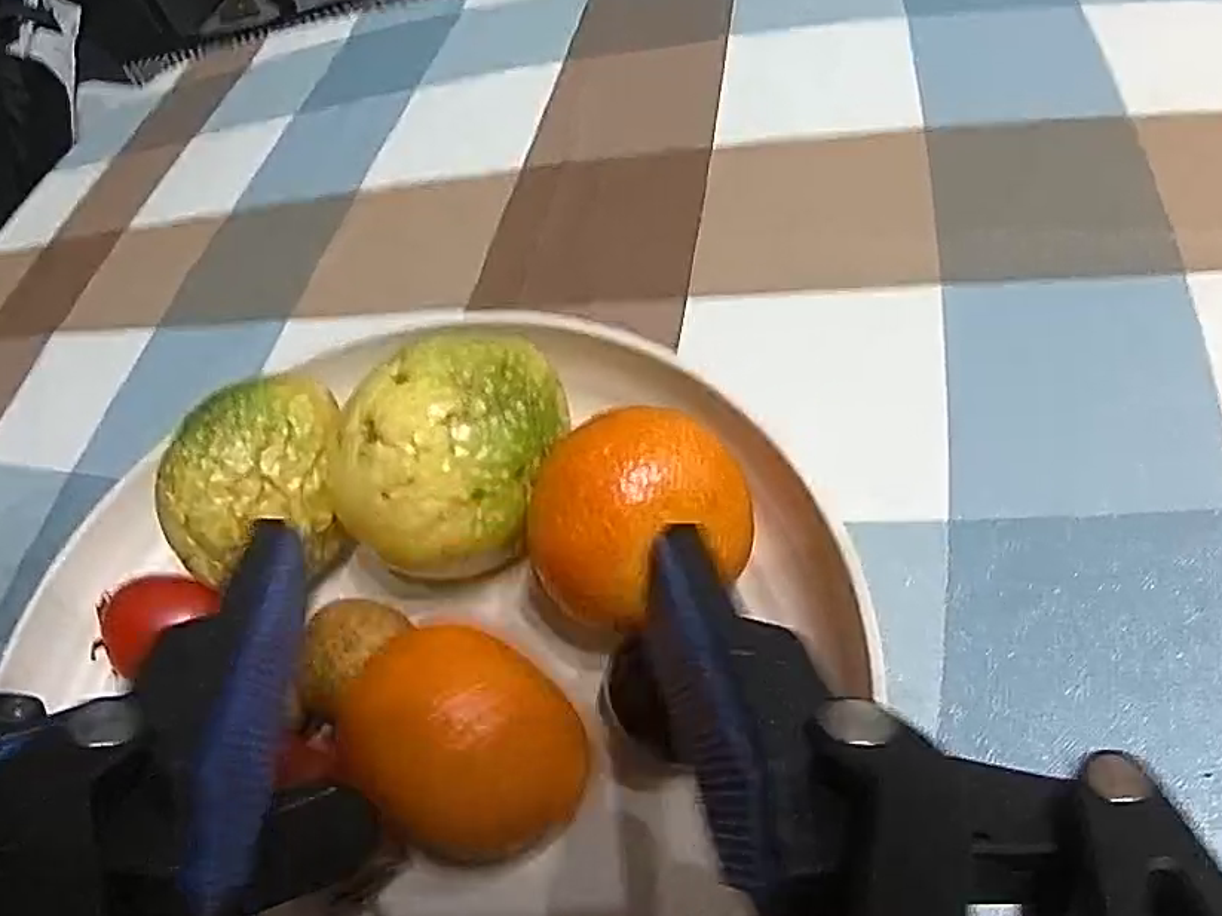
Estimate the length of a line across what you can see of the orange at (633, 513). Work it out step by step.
Actual span ≈ 3.9 cm
Edge pixels: (533, 564), (736, 462)
Span in the image = √((736 - 533)² + (564 - 462)²) = 227 px
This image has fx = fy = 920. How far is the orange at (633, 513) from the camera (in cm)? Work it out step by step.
Distance = focal length · actual span / span in the image = 920 · 3.9 / 227 = 15.8 cm
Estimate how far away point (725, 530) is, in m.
0.148
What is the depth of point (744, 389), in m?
0.202
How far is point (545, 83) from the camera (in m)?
0.329
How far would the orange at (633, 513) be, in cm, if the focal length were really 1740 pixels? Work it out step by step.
Distance = focal length · actual span / span in the image = 1740 · 3.9 / 227 = 29.9 cm
